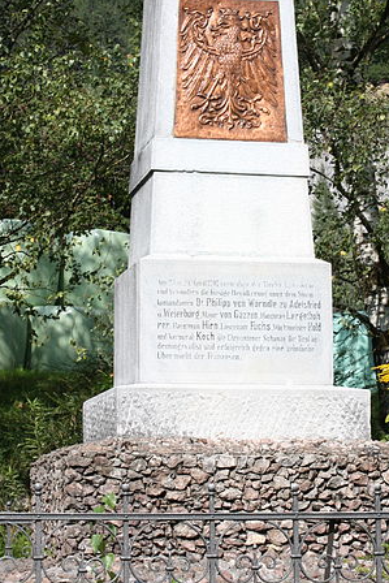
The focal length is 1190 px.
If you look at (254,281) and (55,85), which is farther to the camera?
(55,85)

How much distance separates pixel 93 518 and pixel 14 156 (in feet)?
29.0

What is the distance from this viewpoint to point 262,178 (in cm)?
849

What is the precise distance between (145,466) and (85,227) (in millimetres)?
7424

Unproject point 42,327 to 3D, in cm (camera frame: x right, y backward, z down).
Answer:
(-233, -1827, 55)

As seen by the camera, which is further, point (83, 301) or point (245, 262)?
point (83, 301)

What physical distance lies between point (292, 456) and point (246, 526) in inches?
20.8

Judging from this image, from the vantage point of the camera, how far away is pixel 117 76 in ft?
43.8

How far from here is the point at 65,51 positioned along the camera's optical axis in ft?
53.1

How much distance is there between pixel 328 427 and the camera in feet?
25.9

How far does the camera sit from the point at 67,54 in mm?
14937

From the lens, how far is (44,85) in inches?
513

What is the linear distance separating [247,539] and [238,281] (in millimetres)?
1822

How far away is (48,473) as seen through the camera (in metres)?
8.34

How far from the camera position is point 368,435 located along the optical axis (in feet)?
26.4

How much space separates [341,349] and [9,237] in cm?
549

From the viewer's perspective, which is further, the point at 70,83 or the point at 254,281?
the point at 70,83

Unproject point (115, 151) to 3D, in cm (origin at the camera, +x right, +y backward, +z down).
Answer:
(-91, -1360, -160)

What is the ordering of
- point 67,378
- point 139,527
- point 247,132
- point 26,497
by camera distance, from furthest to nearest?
point 67,378 → point 26,497 → point 247,132 → point 139,527

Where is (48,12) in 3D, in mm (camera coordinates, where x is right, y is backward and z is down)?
(-1812, -14806, -3472)

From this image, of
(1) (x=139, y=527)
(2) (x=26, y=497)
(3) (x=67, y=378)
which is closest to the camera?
(1) (x=139, y=527)

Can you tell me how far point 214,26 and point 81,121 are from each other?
4.49m

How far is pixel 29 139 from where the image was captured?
44.2ft
